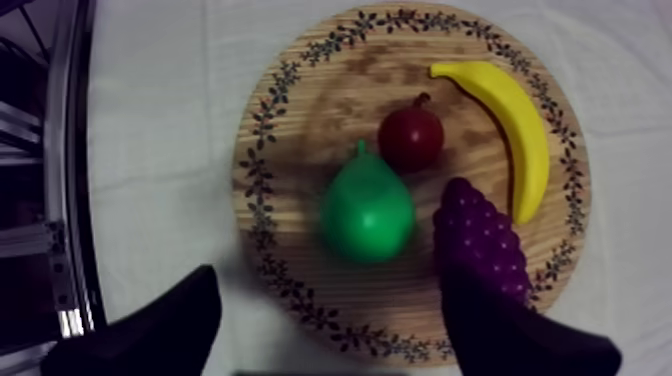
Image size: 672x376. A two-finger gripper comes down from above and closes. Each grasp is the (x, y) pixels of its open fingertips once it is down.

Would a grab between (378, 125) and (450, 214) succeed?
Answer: No

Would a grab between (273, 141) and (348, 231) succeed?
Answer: No

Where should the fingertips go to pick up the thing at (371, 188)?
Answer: [[334, 153], [391, 272]]

